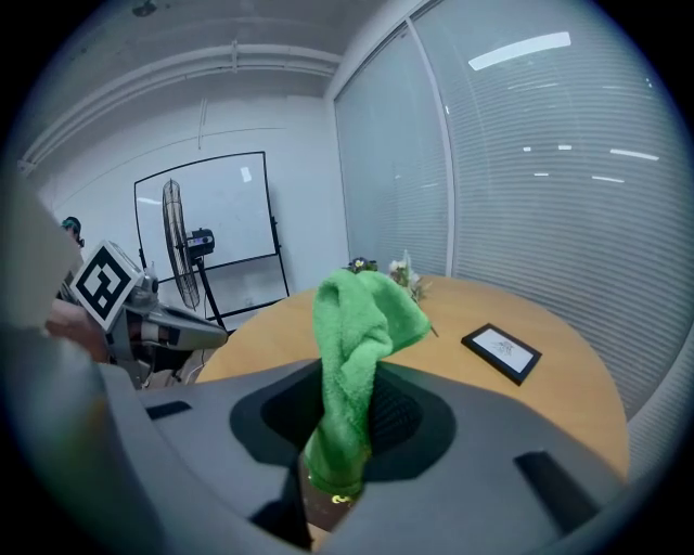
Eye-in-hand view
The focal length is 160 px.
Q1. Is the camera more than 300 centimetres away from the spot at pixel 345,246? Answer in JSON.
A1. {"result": false}

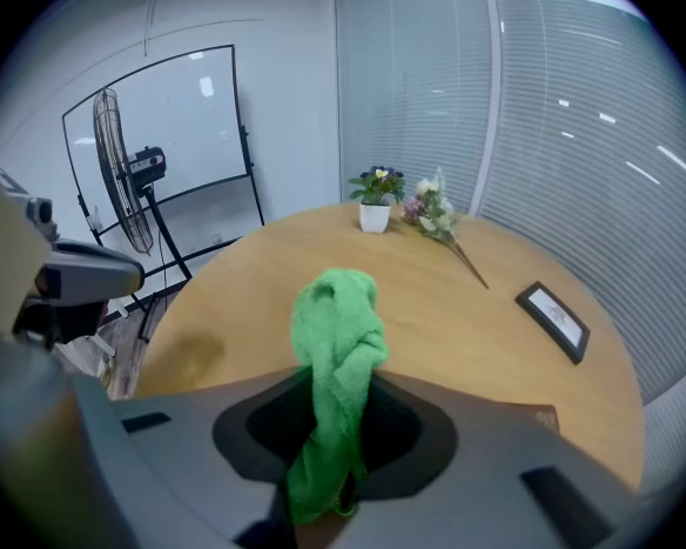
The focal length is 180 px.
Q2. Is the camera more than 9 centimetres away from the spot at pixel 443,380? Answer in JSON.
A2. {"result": true}

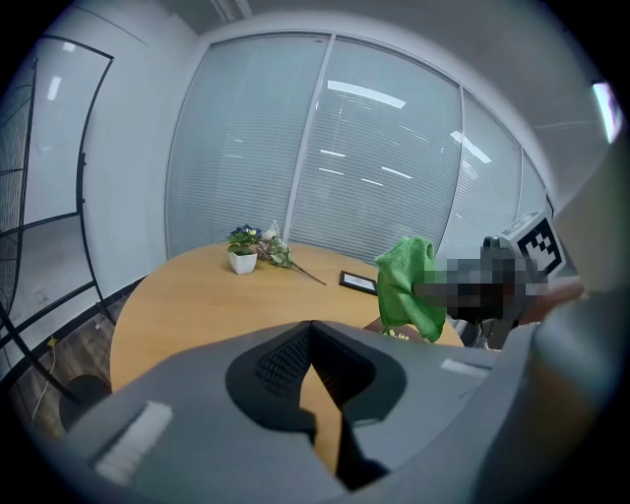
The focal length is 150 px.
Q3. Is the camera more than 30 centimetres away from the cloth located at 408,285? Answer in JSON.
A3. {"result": false}

